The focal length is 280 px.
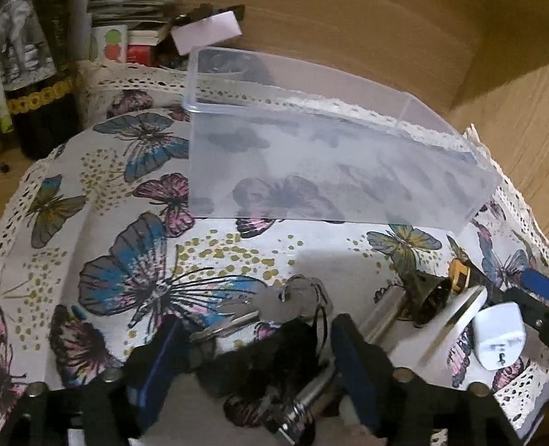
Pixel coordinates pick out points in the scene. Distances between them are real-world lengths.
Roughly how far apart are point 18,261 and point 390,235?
0.823ft

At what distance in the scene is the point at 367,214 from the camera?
0.197m

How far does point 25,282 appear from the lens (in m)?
0.101

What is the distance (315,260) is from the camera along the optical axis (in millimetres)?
166

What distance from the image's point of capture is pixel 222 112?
0.117m

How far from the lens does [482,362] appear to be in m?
0.139

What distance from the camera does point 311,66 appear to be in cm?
25.1

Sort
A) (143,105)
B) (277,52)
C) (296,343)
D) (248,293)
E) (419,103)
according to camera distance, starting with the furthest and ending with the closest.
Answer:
(277,52) > (419,103) > (143,105) > (248,293) > (296,343)

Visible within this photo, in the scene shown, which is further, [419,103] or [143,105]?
[419,103]

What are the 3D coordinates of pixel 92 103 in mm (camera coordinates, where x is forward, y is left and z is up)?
(224, 182, 128)

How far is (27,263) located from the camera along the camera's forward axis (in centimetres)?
10.8

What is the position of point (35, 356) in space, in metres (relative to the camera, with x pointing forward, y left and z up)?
(0.078, 0.103, -0.055)

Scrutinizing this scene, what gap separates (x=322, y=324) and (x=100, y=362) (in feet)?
0.354

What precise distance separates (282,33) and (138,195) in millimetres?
311

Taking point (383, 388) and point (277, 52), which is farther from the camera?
point (277, 52)

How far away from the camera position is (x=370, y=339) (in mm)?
130

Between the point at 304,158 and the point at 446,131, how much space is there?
0.203 m

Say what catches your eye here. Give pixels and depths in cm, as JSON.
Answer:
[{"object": "chrome tube", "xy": [304, 410], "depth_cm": 9.2}, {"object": "butterfly cloth", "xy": [148, 273], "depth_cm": 13.1}, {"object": "black fluffy fob", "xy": [281, 364], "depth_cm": 11.3}]
